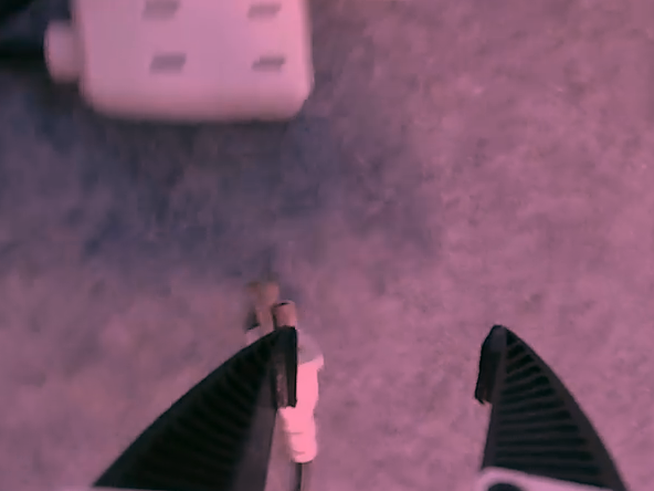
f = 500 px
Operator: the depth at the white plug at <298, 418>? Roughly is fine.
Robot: 15 cm
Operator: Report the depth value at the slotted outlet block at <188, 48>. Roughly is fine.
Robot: 11 cm
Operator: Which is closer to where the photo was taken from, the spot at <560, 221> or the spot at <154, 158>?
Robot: the spot at <154, 158>
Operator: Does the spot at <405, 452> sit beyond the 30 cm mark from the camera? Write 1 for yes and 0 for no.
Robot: 0
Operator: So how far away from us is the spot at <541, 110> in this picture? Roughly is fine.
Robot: 16 cm
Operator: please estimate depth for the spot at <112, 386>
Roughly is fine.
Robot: 14 cm
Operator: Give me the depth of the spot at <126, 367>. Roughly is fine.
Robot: 14 cm
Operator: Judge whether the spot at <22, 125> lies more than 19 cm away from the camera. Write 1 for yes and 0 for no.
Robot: 0
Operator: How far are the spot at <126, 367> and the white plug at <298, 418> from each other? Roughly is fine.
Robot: 5 cm
